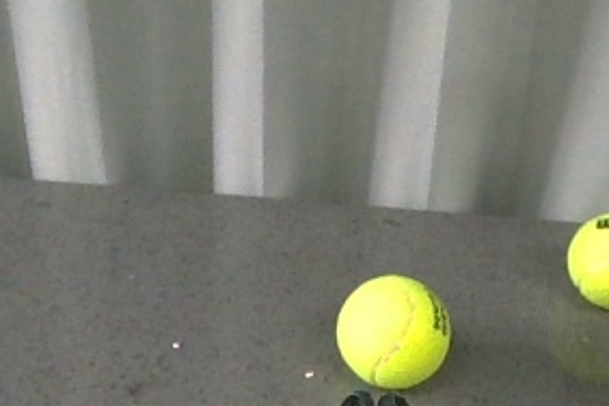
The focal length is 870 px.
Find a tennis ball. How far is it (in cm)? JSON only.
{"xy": [391, 322], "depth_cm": 49.3}
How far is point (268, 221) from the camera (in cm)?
69.3
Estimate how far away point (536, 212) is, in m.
0.73
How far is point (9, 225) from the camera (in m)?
0.67
